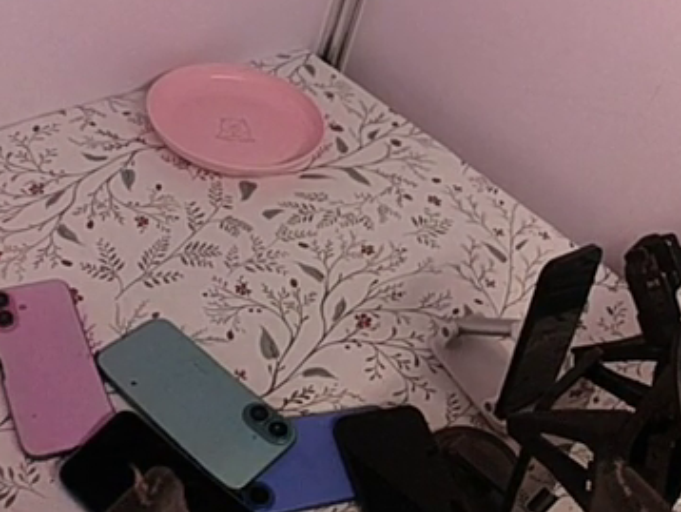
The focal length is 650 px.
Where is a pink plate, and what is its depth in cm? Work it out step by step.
Pixel: (231, 118)
Edge pixels: (151, 119), (322, 119)
Span in pixels = 322 - 151 = 171 px
Physical span ≈ 19.2 cm
Depth = focal length * physical span / span in pixels = 650 * 19.2 / 171 = 73.0 cm
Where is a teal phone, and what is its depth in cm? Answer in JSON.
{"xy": [175, 385], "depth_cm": 42.4}
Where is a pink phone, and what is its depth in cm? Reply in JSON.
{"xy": [48, 374], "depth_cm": 39.7}
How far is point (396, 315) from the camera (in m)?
0.562
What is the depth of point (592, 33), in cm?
69.8
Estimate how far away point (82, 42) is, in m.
0.608
